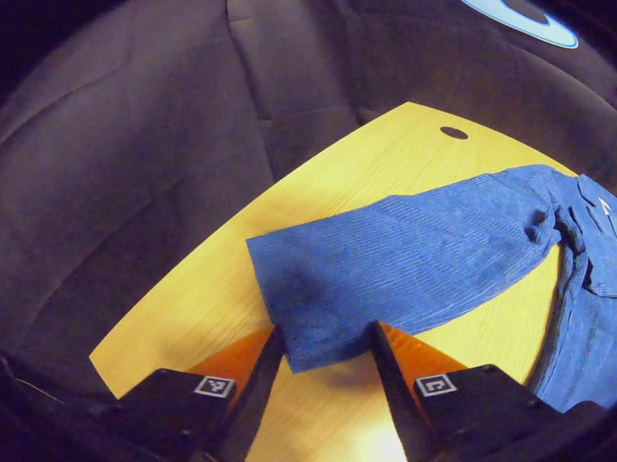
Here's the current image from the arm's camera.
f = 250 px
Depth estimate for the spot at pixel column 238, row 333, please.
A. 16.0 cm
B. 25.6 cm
A
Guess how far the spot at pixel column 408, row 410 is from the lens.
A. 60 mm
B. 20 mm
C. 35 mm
A
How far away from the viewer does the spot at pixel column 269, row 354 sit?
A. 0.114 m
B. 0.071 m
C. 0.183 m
A
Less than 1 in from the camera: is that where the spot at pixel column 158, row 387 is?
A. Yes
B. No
B
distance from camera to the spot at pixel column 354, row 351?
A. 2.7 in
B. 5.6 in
B
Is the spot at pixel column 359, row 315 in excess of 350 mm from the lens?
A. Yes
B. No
B
